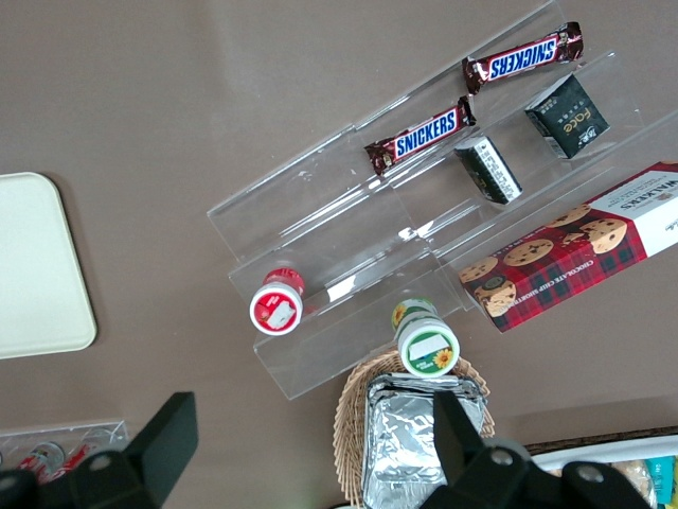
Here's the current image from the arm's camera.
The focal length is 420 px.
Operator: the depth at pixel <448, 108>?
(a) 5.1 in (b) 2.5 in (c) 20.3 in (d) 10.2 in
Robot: c
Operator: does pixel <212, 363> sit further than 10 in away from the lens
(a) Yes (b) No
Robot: a
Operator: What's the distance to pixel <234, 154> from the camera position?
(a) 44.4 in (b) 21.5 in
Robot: b
